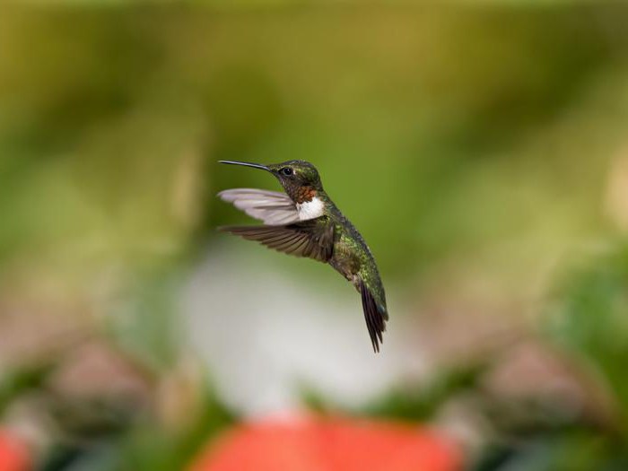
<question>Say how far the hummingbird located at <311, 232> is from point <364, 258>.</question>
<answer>Straight line: 2.8 cm.</answer>
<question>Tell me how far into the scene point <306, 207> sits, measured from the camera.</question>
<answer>The depth is 46.1 cm.</answer>
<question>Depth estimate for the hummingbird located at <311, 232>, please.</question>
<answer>Somewhere near 46.0 cm.</answer>
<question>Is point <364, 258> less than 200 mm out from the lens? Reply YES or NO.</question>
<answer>NO.</answer>
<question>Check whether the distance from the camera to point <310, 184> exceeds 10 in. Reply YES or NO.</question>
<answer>YES.</answer>
